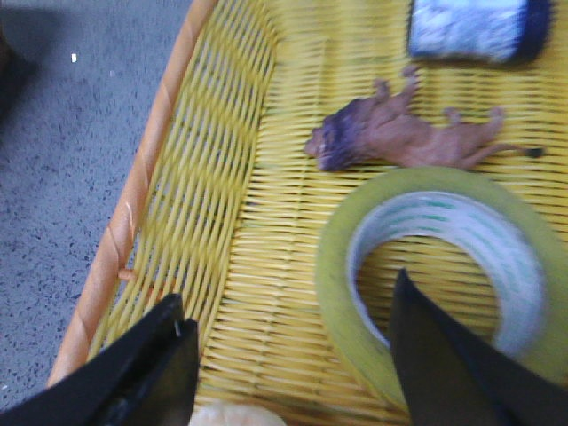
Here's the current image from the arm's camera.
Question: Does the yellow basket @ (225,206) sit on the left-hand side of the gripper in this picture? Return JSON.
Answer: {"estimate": true}

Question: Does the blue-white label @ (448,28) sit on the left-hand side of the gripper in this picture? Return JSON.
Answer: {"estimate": false}

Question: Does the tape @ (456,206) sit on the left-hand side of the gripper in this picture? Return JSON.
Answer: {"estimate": false}

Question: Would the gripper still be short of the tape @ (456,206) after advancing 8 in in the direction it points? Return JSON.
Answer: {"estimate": false}

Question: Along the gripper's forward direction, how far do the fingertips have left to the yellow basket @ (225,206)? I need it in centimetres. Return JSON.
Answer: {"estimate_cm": 15.5}

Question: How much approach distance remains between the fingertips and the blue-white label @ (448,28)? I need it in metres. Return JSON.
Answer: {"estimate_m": 0.186}

